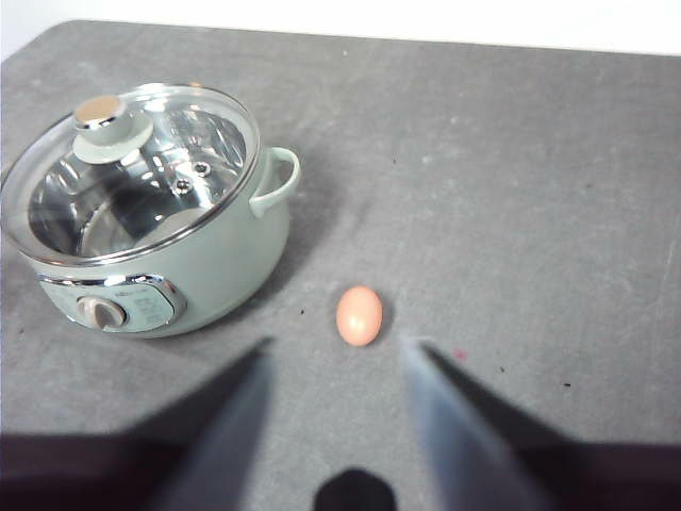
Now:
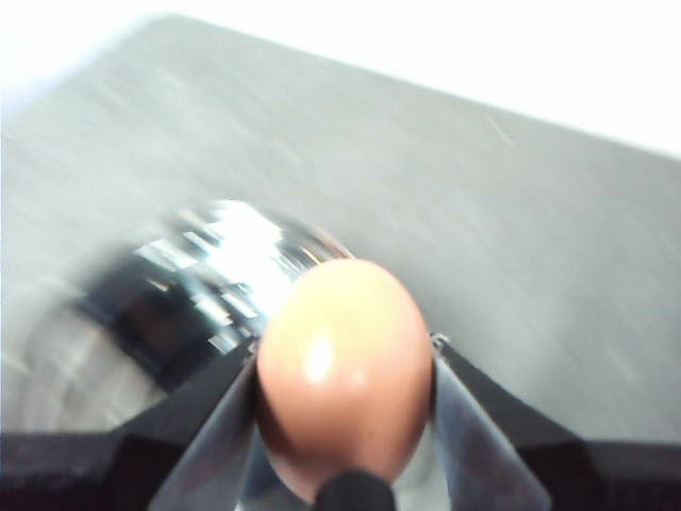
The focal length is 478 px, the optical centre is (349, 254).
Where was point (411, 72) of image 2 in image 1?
[269, 27]
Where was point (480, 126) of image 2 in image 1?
[324, 52]
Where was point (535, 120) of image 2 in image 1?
[362, 43]
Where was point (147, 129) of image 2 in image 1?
[62, 98]
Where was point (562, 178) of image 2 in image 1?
[383, 74]
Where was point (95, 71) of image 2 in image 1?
[9, 69]
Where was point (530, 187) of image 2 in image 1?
[362, 83]
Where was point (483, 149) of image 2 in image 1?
[327, 66]
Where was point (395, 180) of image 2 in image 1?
[265, 96]
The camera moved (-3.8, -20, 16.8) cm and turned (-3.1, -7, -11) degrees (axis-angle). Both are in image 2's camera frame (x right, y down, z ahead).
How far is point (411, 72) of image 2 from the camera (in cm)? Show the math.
Same point in image 1: (269, 27)
Lens distortion: small
With the camera's turn undone = (269, 27) rotated by (3.1, 7, 11) degrees = (374, -9)
Disparity in y = -9 - 72 = -81 px
Pixels from centre = -9 - 254 = -263 px
Depth = (focal length * move down - pixels from centre * move ahead) / disparity = (478 * (-20) - (-263) * 16.8) / (-81) = (-9560 - (-4418.4)) / (-81) = -5141.6 / (-81) = 63.5 cm
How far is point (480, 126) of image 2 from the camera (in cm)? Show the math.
Same point in image 1: (324, 52)
Lens distortion: small
With the camera's turn undone = (324, 52) rotated by (3.1, 7, 11) degrees = (425, 24)
Disparity in y = 24 - 126 = -102 px
Pixels from centre = 24 - 254 = -230 px
Depth = (focal length * move down - pixels from centre * move ahead) / disparity = (478 * (-20) - (-230) * 16.8) / (-102) = (-9560 - (-3864)) / (-102) = -5696 / (-102) = 55.8 cm
